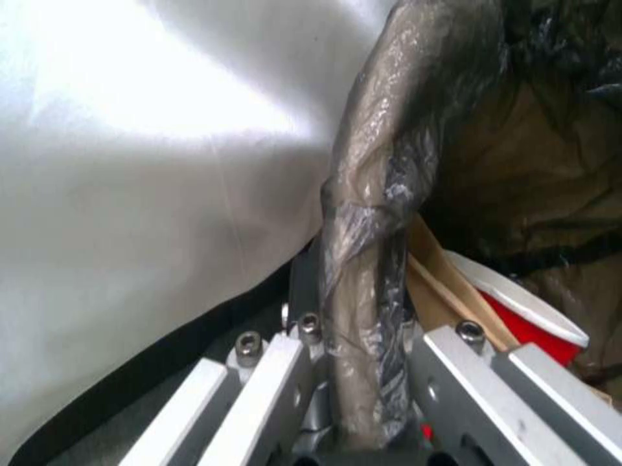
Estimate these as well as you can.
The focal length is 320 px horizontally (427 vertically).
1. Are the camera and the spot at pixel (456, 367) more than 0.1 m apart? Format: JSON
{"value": false}
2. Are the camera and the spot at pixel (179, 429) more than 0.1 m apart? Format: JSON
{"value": false}
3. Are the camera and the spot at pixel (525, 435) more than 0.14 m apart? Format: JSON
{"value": false}
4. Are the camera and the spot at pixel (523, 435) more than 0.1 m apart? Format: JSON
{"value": false}
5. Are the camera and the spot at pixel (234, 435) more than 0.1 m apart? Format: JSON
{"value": false}
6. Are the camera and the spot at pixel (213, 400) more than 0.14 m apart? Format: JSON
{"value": false}
